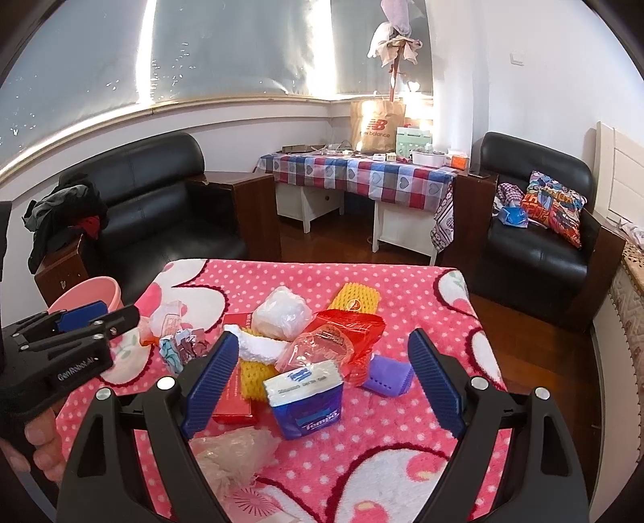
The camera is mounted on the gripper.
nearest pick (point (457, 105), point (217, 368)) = Point (217, 368)
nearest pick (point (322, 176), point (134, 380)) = Point (134, 380)
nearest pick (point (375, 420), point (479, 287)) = Point (375, 420)
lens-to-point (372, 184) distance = 121.2 cm
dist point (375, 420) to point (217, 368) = 17.1 cm
